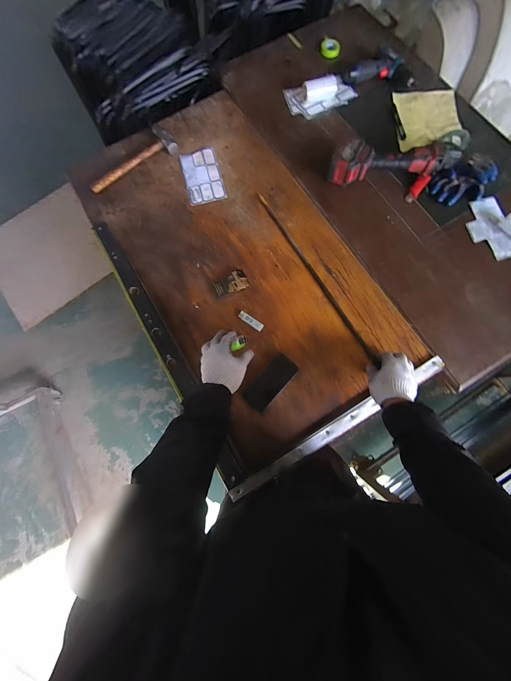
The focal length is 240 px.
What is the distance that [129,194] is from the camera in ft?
2.667

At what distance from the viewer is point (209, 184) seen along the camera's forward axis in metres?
0.802

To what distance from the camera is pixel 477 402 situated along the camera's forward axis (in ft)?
4.328

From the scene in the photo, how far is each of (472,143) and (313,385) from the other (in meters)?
0.995

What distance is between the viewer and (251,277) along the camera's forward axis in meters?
0.725

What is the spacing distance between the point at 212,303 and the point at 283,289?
0.701 ft

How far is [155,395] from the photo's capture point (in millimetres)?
1395

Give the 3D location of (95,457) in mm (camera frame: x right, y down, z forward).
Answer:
(-871, 636, 1324)

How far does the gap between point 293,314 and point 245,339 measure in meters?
0.157

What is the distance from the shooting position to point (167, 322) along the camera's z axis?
2.286 ft

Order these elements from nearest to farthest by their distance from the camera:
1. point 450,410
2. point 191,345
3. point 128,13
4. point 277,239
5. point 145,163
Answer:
point 191,345, point 277,239, point 145,163, point 128,13, point 450,410

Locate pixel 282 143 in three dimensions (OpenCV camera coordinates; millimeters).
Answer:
(92, -667, 825)

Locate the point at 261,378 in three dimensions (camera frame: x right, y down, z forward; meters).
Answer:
(0.017, 0.103, 0.658)

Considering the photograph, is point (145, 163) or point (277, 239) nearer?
point (277, 239)

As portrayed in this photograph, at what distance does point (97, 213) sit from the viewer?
0.793 meters

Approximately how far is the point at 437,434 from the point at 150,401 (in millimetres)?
1336

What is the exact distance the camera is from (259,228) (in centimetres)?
76.9

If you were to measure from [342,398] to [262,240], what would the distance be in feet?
1.716

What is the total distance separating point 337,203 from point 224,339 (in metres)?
0.586

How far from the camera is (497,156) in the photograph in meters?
0.815

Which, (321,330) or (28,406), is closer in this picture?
(321,330)

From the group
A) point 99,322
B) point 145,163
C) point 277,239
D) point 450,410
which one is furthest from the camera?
point 99,322

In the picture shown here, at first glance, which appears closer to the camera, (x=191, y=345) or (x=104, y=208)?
(x=191, y=345)
